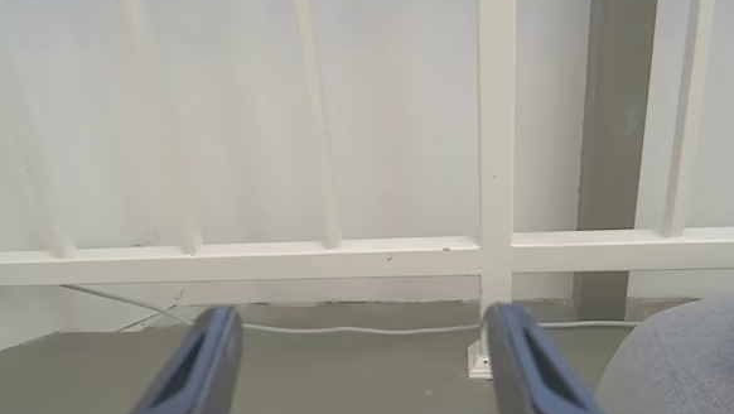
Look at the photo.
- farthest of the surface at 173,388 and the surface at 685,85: The surface at 685,85.
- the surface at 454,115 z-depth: 966 mm.
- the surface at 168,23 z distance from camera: 966 mm.
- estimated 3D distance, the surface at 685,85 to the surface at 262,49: 582 mm.
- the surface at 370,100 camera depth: 973 mm.
